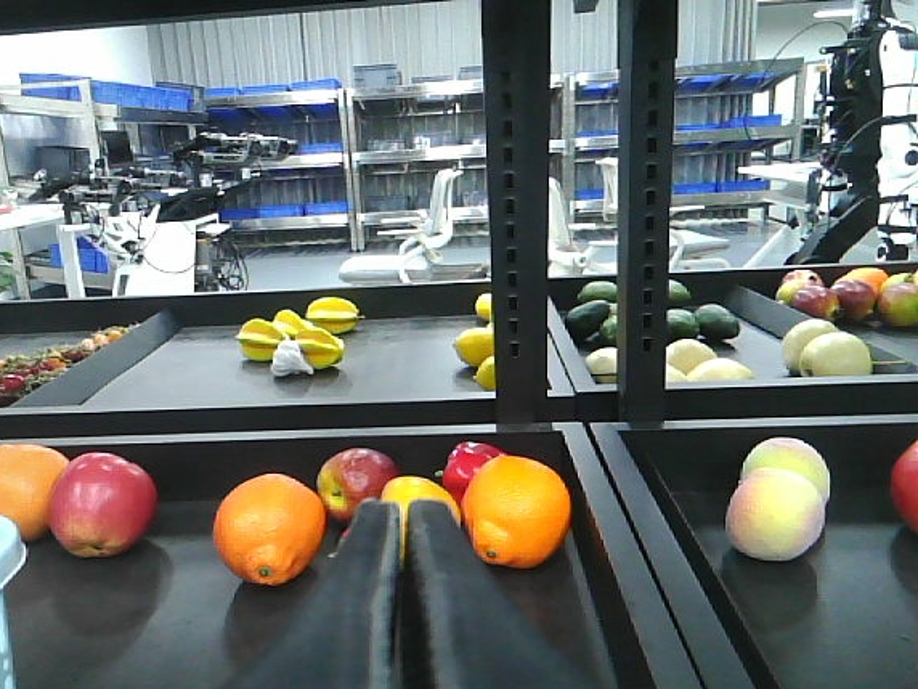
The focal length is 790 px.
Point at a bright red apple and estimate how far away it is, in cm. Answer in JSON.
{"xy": [103, 501], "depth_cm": 71.3}
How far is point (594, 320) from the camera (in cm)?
130.7
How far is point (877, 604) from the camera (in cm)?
60.3
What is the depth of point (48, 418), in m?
0.954
